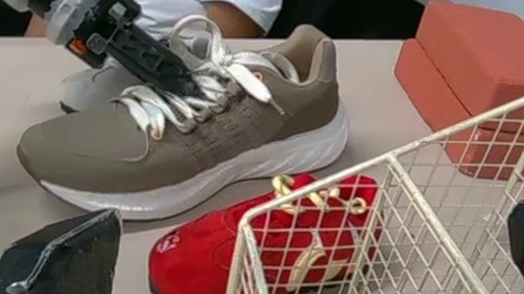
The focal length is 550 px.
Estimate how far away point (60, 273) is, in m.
0.07
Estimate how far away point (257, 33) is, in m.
0.88
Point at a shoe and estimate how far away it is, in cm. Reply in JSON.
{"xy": [149, 154], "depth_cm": 34.8}
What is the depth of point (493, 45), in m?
0.51
